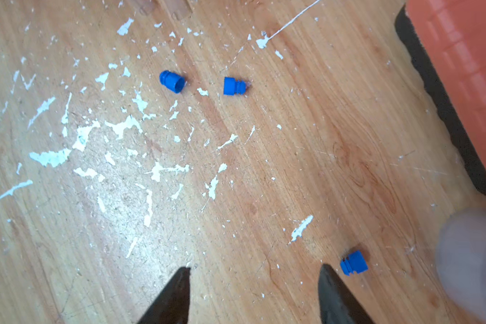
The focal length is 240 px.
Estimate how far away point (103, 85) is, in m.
0.241
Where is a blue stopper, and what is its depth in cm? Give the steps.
Pixel: (172, 81)
Edges: (160, 74), (183, 87)
Size in pixels = √((183 − 160)² + (87 − 74)²) = 26 px
Physical size ≈ 2.4 cm
Depth = focal length × physical size ÷ size in pixels = 240 × 2.4 ÷ 26 = 22.2 cm
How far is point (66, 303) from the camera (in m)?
0.219
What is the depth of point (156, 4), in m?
0.250
